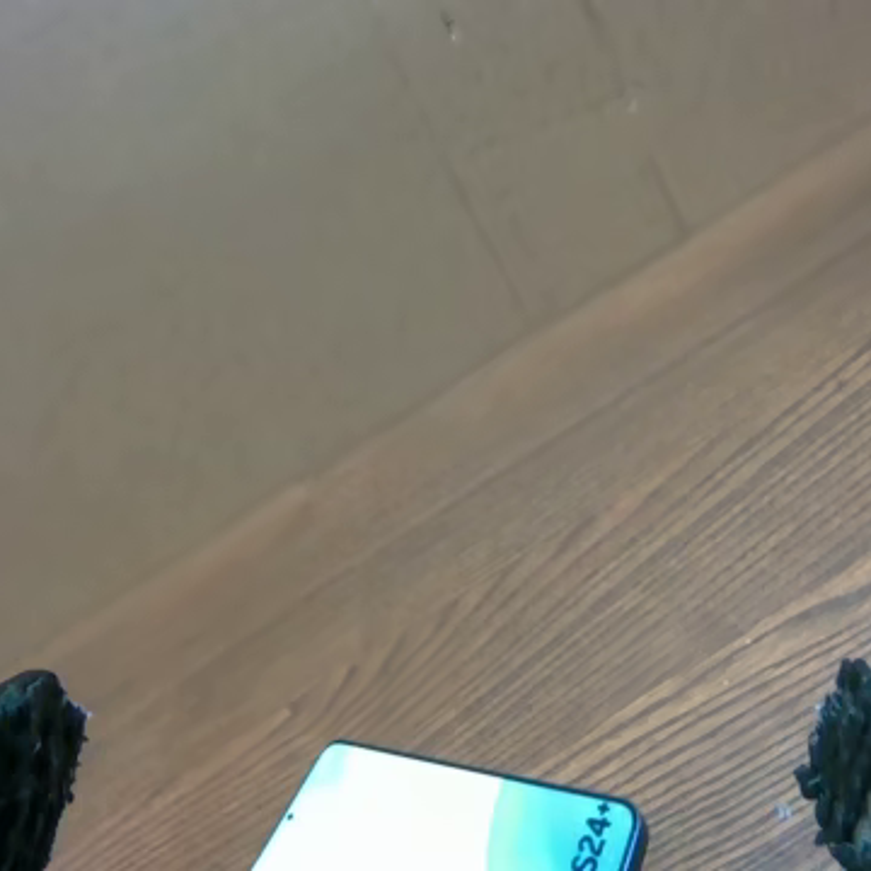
Getting the TCP in line with the phone takes 2.4 cm to the left and 19.4 cm down.
Along the gripper's pointing direction, the phone lies ahead of the fingertips by 13.9 cm.
